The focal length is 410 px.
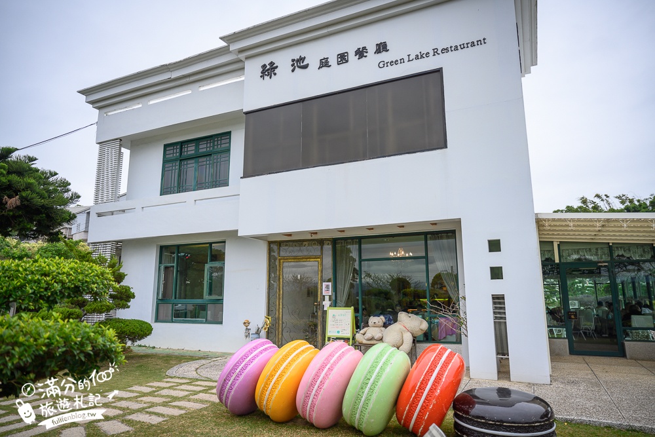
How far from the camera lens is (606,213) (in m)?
7.53

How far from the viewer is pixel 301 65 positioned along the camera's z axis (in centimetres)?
931

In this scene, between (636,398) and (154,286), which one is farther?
(154,286)

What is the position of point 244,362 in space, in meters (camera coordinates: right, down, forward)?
(-0.94, 1.63, 4.62)

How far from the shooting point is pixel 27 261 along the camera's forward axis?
4.18 m

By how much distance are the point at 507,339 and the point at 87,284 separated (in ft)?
19.9

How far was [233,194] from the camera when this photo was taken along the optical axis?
10164 millimetres

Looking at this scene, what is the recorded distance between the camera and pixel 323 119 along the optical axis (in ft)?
28.9

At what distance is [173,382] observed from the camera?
668 centimetres

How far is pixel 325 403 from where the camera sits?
407cm

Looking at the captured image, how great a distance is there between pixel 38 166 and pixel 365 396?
12.4 metres

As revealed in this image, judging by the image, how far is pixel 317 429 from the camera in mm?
4297

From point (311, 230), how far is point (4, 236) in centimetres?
993

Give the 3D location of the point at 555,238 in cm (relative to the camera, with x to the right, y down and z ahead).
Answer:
(519, 46, 934)

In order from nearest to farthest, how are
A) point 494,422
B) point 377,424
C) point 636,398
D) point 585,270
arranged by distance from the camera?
1. point 494,422
2. point 377,424
3. point 636,398
4. point 585,270

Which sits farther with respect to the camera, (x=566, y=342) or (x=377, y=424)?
(x=566, y=342)

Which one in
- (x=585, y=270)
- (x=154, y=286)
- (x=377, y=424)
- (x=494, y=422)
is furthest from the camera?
(x=154, y=286)

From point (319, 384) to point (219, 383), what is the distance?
128cm

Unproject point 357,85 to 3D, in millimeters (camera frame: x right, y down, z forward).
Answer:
(638, -2784, 8570)

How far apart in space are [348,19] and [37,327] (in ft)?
26.9

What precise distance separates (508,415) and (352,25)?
26.3ft

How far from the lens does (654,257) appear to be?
8906mm

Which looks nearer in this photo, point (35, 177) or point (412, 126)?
point (412, 126)
